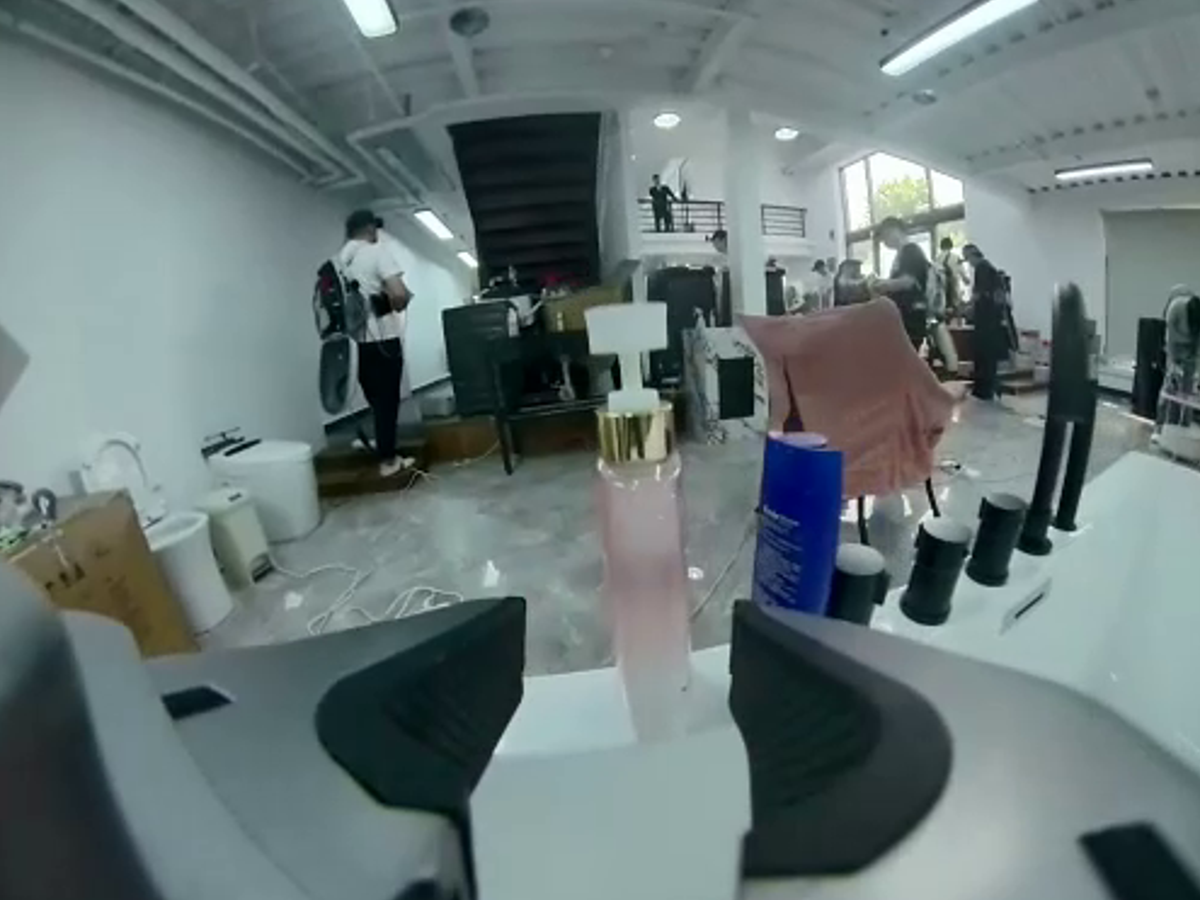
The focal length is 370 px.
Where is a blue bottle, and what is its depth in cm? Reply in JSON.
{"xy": [801, 522], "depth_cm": 19.1}
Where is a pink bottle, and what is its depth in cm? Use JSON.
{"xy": [648, 542], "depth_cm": 16.9}
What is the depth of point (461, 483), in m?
2.186
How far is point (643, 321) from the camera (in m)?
0.170
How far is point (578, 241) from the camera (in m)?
4.081
